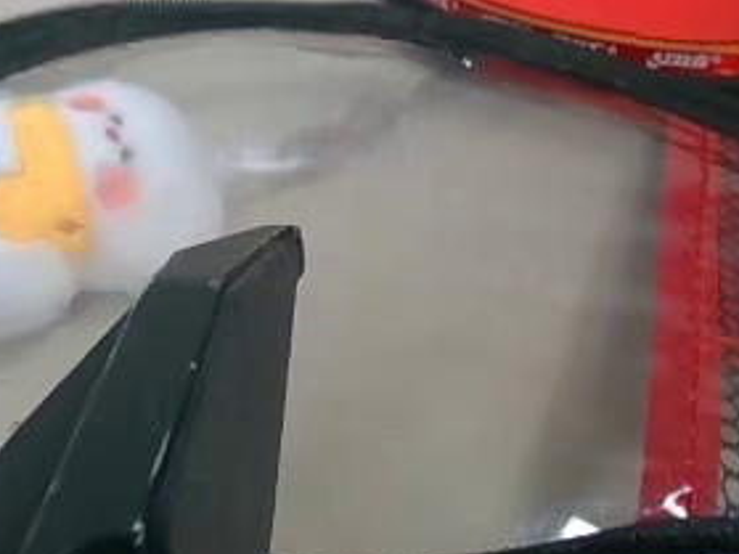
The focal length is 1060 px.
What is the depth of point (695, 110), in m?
0.236
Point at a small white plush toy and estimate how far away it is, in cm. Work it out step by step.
Pixel: (22, 205)
Opposite edges: (0, 93), (76, 294)
Size in the image = sqrt((76 - 0)^2 + (294 - 93)^2) = 215 px
Actual size: about 3.9 cm
Depth = focal length * actual size / size in the image = 1060 * 3.9 / 215 = 19.2 cm
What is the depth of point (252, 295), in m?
0.083
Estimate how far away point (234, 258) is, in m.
0.086
